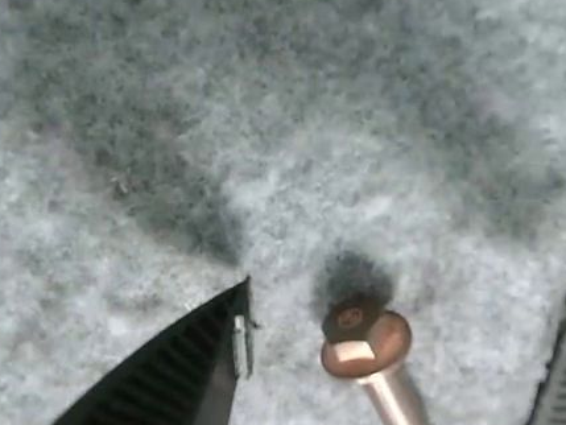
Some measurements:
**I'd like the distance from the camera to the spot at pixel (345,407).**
15.5 centimeters.

